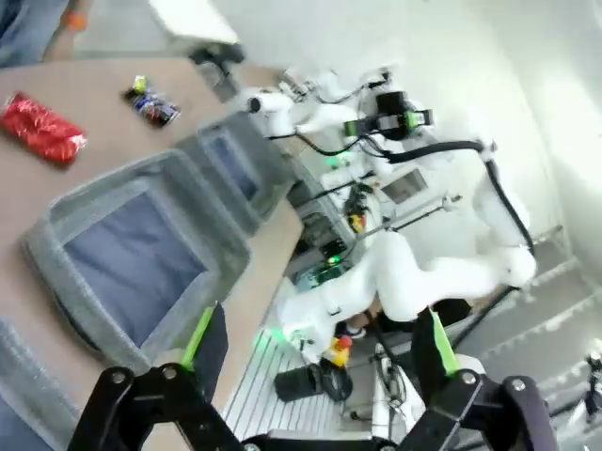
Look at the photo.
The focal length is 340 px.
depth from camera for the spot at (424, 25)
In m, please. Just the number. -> 2.91
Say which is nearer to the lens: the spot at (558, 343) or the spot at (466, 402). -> spot at (466, 402)
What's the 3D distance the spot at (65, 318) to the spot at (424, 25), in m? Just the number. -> 3.70
